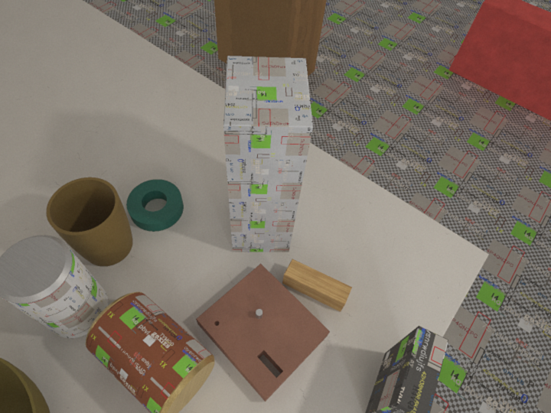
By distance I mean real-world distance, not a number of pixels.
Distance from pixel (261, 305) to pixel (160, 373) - 0.133 meters
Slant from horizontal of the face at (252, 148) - 90 degrees
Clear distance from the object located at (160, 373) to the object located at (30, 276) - 0.022 meters
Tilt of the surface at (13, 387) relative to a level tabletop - 64 degrees
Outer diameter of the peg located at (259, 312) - 0.007 meters
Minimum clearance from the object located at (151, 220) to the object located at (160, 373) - 0.100 meters
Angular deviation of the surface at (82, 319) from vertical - 0 degrees
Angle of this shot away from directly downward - 33 degrees
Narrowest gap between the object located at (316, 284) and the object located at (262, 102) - 0.022 meters
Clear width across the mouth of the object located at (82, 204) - 0.066 meters
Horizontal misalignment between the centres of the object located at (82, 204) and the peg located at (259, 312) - 0.211 meters
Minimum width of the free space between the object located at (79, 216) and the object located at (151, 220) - 0.009 meters
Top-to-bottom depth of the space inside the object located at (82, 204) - 0.091 meters
